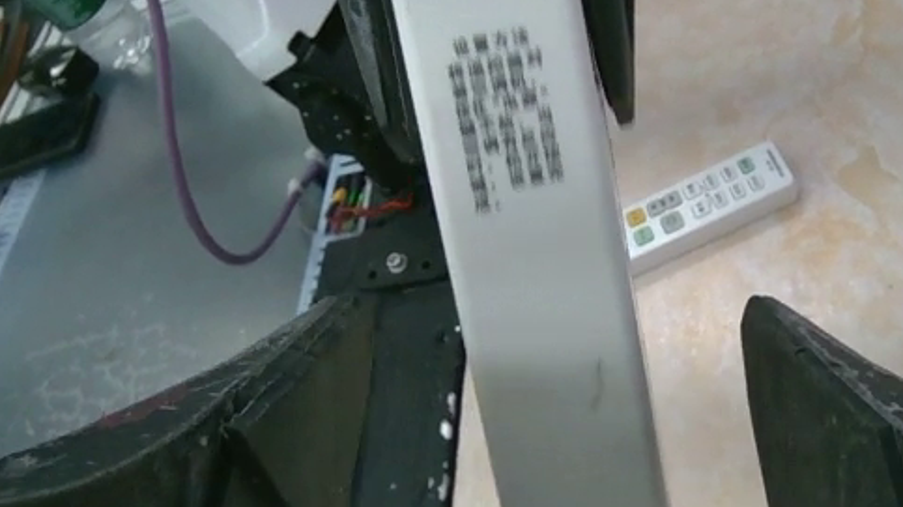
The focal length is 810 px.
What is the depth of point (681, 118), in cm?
52.4
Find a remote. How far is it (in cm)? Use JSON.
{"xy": [745, 188], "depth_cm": 45.5}
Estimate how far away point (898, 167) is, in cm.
44.8
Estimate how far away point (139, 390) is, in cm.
57.1
